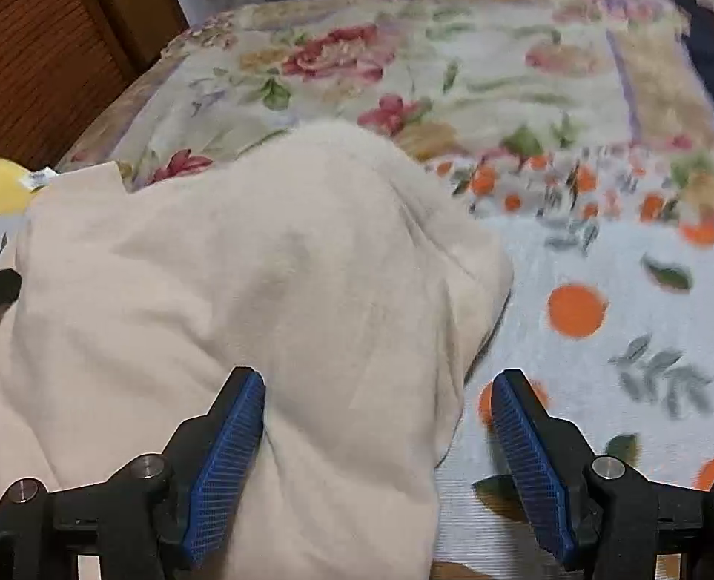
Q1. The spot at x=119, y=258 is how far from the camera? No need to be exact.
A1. 7in

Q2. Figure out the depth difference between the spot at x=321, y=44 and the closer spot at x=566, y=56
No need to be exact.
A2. 9in

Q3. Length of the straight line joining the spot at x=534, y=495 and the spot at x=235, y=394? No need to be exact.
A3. 3in

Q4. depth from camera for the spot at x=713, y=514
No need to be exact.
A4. 2in

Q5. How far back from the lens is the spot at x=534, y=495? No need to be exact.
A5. 3in

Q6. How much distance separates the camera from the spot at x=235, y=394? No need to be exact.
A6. 4in

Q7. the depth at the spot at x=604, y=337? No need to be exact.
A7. 7in

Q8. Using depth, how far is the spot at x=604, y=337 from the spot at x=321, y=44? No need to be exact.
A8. 38in

